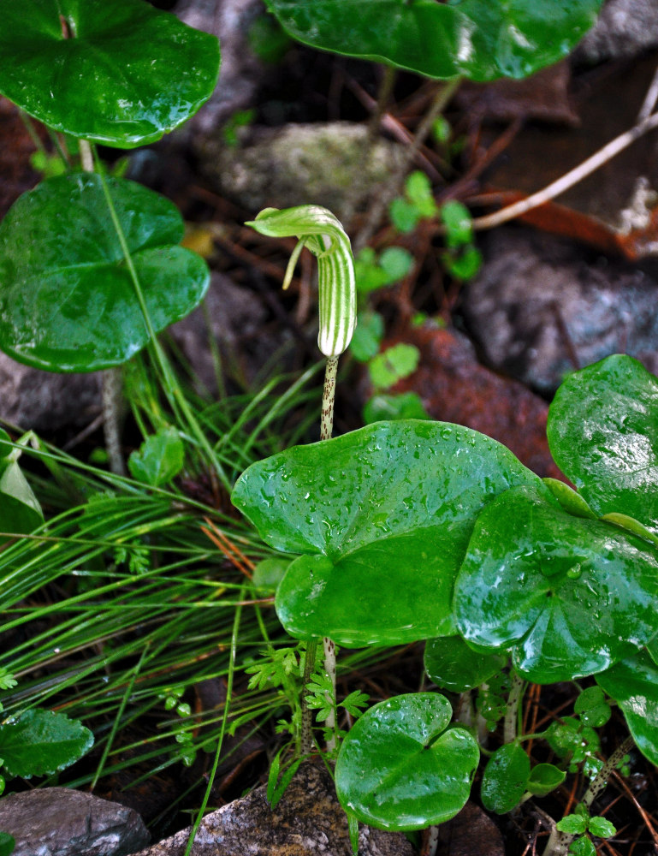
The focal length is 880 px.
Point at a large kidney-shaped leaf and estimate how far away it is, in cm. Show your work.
Location: (376, 525)
Opposite edges: (276, 594), (507, 450)
Size in pixels = √((507 − 276)² + (594 − 450)²) = 272 px
True size ≈ 9.1 cm
Depth = focal length × true size / size in pixels = 880 × 9.1 / 272 = 29.4 cm
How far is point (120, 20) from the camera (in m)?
0.362
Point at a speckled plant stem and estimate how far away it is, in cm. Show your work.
Location: (325, 641)
Opposite edges: (305, 754), (332, 357)
Size in pixels = √((332 − 305)² + (754 − 357)²) = 398 px
True size ≈ 14.1 cm
Depth = focal length × true size / size in pixels = 880 × 14.1 / 398 = 31.2 cm
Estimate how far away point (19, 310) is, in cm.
36.6
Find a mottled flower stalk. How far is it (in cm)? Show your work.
Location: (329, 342)
Opposite edges: (316, 205), (329, 749)
Size in pixels = √((329 − 316)² + (749 − 205)²) = 544 px
True size ≈ 17.2 cm
Depth = focal length × true size / size in pixels = 880 × 17.2 / 544 = 27.8 cm
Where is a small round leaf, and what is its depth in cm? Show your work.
Location: (406, 764)
Opposite edges: (346, 809), (464, 728)
Size in pixels = √((464 − 346)² + (809 − 728)²) = 143 px
True size ≈ 4.6 cm
Depth = focal length × true size / size in pixels = 880 × 4.6 / 143 = 28.3 cm
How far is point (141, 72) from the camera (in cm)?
33.5
